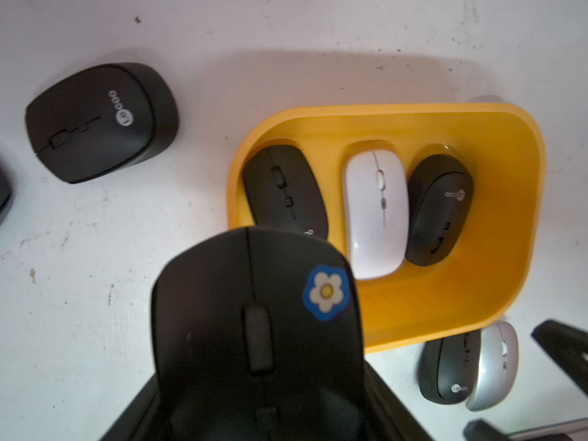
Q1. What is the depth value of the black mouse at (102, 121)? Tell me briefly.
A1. In this image, the depth of the black mouse at (102, 121) is roughly 16.7 centimetres.

